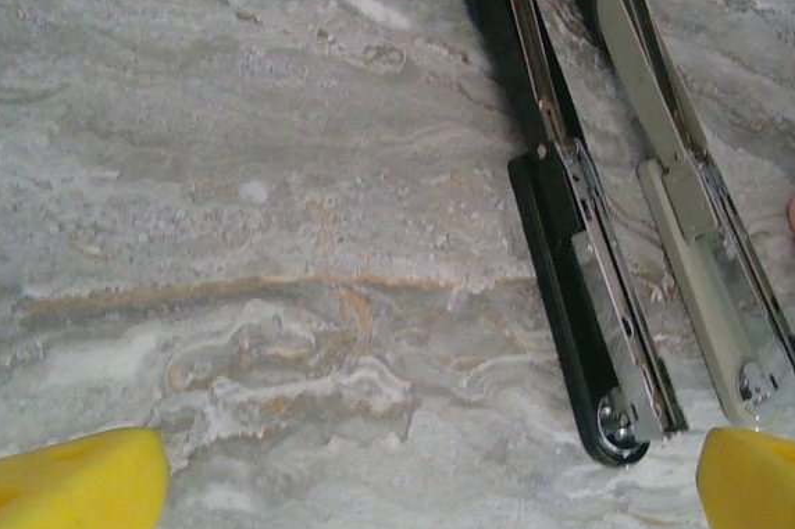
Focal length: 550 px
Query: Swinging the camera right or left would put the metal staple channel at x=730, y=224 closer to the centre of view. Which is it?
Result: right
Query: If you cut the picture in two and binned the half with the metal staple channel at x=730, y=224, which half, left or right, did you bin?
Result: right
